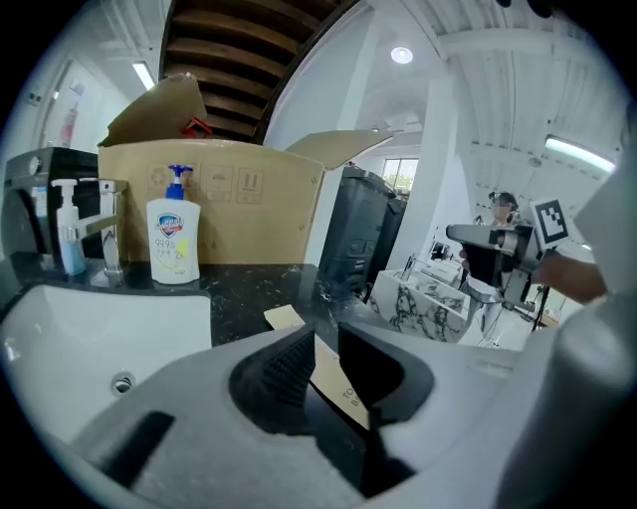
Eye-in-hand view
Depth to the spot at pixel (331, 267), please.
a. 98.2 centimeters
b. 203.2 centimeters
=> a
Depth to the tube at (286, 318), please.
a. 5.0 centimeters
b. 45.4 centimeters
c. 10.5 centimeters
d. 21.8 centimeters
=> d
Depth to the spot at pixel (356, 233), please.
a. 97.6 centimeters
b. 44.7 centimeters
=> a
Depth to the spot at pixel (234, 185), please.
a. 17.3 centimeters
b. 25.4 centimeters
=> b
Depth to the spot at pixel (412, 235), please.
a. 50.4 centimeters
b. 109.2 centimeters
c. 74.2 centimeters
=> b
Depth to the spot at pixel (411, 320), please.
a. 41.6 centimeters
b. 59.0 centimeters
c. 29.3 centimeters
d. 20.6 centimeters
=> b
